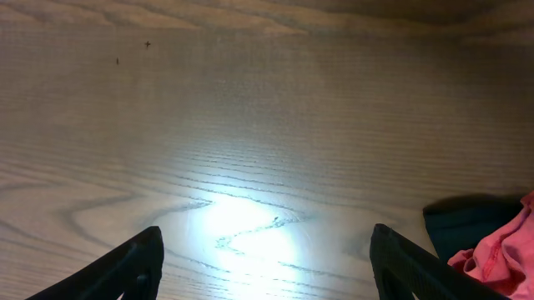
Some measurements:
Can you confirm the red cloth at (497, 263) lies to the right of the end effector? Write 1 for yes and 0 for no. 1
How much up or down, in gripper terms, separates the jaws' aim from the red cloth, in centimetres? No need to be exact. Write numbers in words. Twelve centimetres down.
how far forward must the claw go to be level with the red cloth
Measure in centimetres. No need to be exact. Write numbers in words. Ten centimetres.
